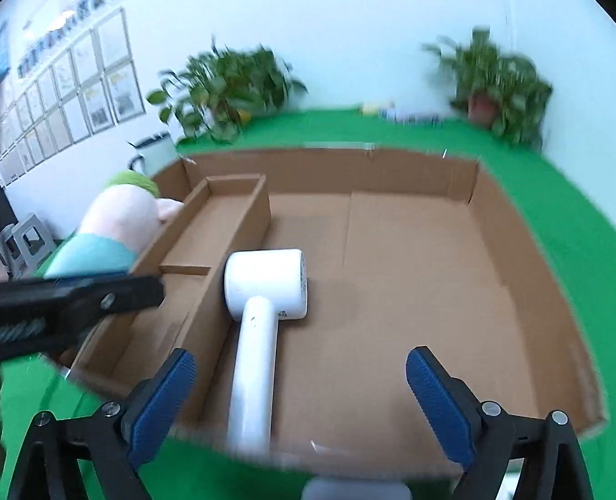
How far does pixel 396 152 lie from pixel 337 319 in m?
0.23

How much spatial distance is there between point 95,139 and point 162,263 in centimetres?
219.5

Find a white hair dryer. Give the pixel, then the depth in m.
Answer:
(264, 310), 0.190 m

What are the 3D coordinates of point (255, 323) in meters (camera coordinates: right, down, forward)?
(-0.036, 0.050, 0.183)

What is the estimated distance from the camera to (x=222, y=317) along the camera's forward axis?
20.3cm

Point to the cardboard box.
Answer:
(525, 246)

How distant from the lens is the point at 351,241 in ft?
0.98

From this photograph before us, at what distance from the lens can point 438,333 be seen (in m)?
0.20

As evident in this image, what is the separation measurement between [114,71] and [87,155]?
79.8cm

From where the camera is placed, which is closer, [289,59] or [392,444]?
[392,444]

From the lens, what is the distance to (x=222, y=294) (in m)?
0.20

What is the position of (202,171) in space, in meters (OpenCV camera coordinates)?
(-0.156, -0.120, 0.385)

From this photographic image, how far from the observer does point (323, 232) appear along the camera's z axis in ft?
1.03

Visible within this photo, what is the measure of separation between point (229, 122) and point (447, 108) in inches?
38.38

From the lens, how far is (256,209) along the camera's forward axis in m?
0.28

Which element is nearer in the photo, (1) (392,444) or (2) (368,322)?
(1) (392,444)

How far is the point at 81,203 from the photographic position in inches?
78.41

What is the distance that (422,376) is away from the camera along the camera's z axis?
9.7cm

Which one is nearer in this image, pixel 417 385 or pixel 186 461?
pixel 417 385
